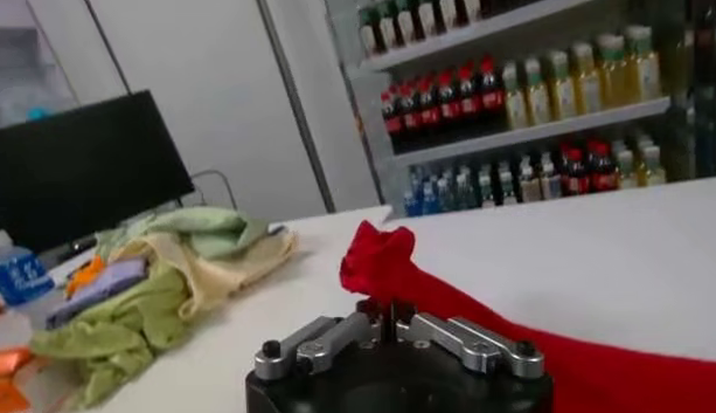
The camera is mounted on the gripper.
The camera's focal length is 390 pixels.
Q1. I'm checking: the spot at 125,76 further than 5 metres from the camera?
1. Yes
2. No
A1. 2

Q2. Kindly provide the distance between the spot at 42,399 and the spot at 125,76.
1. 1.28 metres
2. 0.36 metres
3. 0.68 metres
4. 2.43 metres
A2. 4

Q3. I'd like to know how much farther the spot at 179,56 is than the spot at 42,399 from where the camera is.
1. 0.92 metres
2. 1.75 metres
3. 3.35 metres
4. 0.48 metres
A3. 2

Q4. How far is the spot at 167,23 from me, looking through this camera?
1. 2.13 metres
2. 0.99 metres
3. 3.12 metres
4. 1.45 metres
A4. 1

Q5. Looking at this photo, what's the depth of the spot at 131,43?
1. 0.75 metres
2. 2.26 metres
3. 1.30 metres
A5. 2

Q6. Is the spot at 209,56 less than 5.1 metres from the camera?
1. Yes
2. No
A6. 1

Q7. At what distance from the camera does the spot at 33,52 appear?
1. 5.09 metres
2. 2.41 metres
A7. 2

